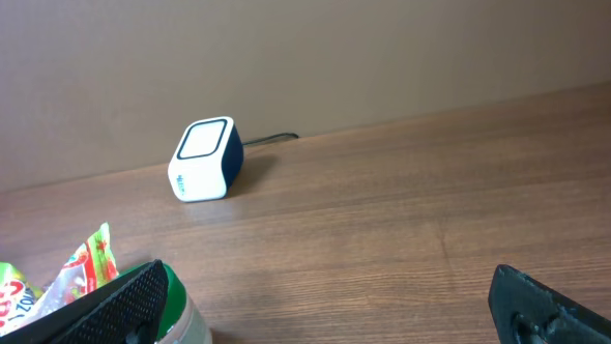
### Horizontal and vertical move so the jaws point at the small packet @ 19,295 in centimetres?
30.5 to the left, then 18.9 down

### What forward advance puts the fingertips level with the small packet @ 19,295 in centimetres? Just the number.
16.7

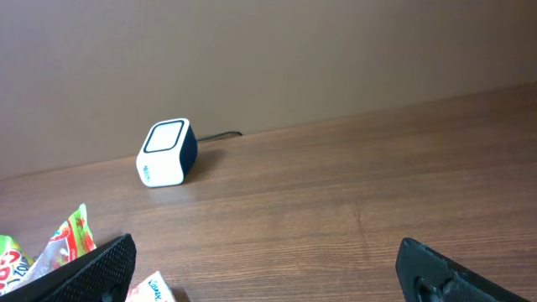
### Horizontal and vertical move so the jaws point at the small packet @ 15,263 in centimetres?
30.3 to the left, then 18.9 down

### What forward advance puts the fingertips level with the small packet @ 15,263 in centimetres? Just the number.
16.5

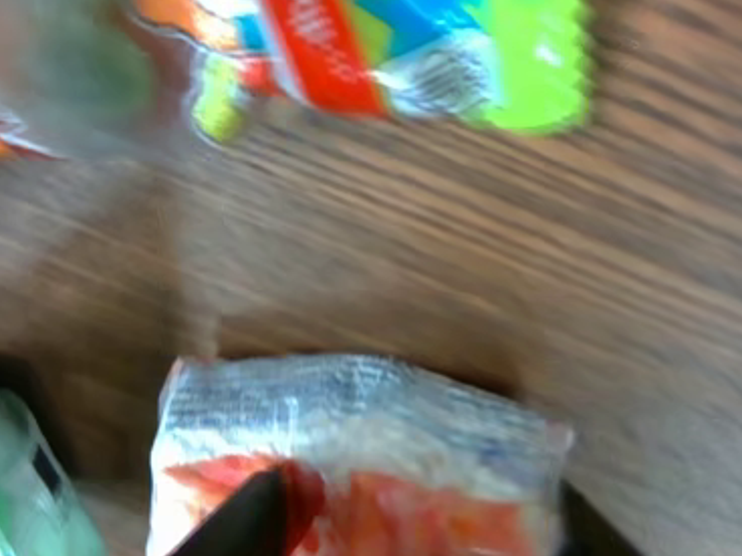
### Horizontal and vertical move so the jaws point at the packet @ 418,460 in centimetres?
0.1 to the right, then 0.7 up

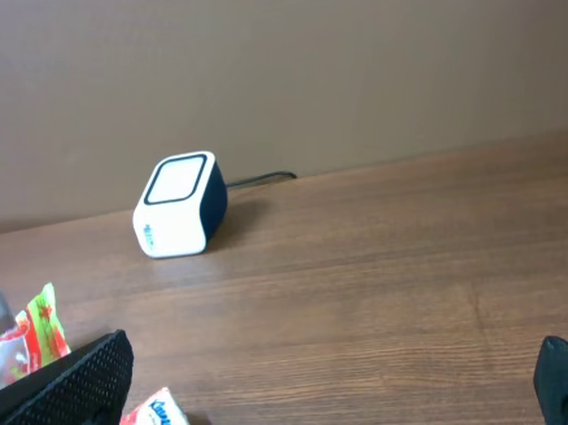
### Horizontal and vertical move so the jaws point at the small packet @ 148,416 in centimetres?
11.8 to the left, then 16.5 down

